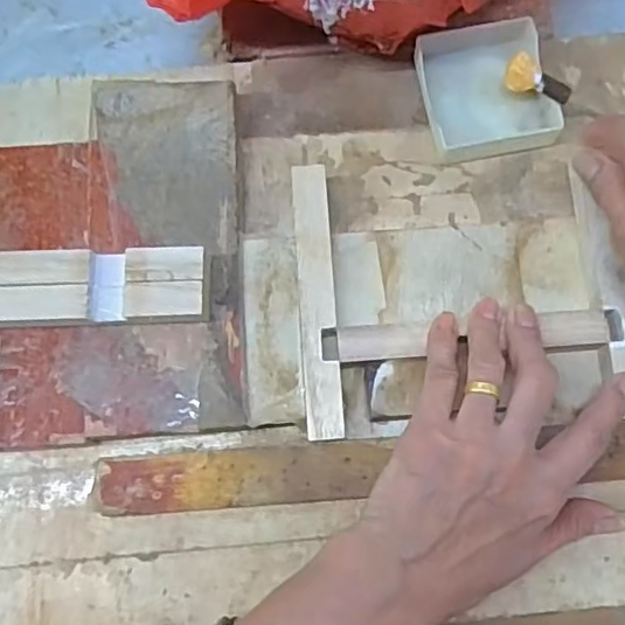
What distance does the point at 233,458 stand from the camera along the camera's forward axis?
0.330 meters

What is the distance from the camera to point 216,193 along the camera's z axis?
368 millimetres

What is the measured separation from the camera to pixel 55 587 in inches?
13.16

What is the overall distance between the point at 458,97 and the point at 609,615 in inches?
11.98

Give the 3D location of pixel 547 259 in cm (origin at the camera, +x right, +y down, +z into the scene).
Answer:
(13.2, -2.9, 36.4)

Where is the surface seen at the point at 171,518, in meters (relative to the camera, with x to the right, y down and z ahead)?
(-0.073, 0.107, 0.340)

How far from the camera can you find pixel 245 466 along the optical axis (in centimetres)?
32.9

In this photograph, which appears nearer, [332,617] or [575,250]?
[332,617]

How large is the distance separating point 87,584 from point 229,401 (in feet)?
0.387

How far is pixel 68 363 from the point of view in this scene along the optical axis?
0.348m

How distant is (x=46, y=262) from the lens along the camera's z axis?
0.340m

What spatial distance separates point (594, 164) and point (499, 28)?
0.119 m

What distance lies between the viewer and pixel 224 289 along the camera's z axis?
354 millimetres

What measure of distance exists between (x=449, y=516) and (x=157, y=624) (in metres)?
0.161

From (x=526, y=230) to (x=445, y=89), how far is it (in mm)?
99

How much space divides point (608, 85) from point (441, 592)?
31.0cm

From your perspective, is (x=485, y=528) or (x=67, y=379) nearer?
(x=485, y=528)

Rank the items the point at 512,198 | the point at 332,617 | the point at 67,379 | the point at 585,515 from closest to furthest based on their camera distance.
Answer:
the point at 332,617 → the point at 585,515 → the point at 67,379 → the point at 512,198

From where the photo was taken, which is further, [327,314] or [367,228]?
[367,228]

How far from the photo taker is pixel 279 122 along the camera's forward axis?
0.400m

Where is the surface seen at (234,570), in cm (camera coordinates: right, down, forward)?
(-4.0, 13.2, 33.2)

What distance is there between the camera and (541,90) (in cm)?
37.9

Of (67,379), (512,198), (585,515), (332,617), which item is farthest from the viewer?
(512,198)
